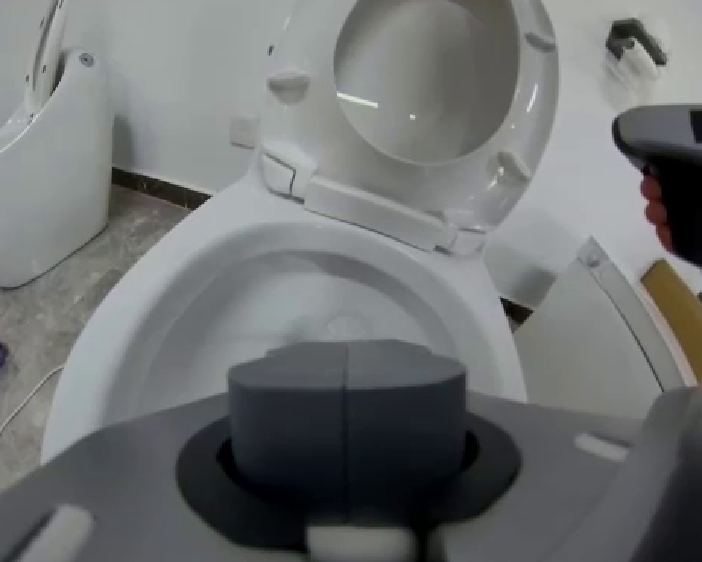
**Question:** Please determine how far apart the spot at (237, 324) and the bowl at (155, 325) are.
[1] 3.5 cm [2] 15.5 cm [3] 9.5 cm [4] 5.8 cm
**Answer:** [2]

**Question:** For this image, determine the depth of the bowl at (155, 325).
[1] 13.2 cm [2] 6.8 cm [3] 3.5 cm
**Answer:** [1]

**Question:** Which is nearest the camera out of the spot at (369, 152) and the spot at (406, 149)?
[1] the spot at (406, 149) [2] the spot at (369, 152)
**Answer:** [2]

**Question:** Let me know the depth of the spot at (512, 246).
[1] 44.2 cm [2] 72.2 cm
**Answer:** [2]

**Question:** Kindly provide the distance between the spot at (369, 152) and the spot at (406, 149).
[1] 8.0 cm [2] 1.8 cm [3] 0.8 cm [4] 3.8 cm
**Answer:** [1]

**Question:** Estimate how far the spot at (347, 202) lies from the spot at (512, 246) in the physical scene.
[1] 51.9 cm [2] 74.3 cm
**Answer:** [2]

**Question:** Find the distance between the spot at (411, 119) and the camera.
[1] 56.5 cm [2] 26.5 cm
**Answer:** [2]

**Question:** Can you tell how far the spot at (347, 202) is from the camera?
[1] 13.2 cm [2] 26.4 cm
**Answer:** [2]

